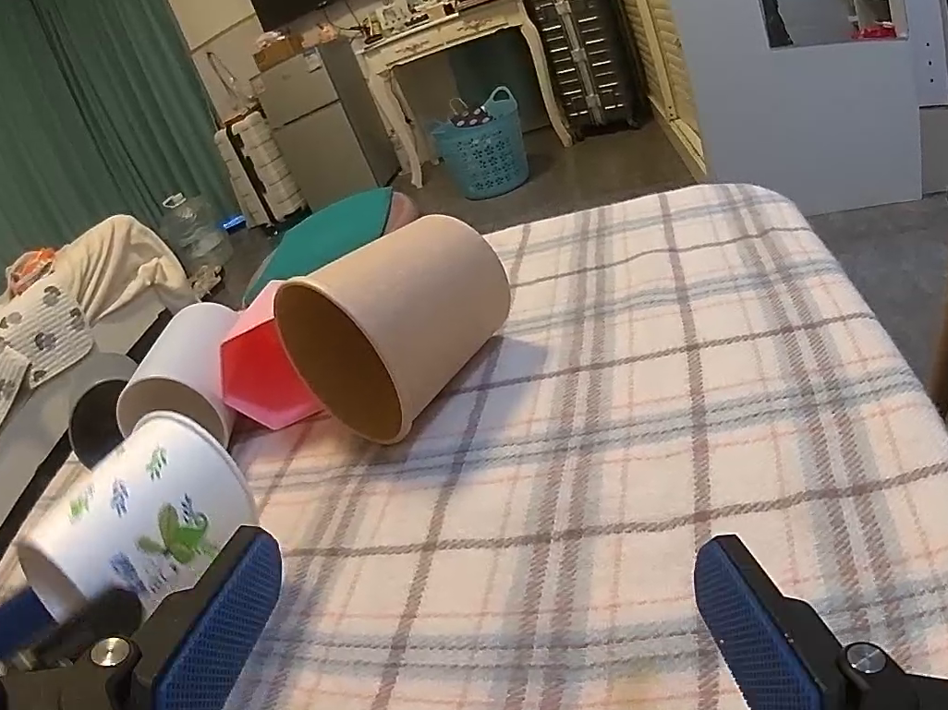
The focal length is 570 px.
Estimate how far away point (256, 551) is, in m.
0.10
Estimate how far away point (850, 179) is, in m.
1.16
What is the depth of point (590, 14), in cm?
193.6
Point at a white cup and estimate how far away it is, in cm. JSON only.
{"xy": [159, 506], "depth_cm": 17.1}
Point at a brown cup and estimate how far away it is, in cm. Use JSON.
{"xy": [375, 330], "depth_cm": 21.6}
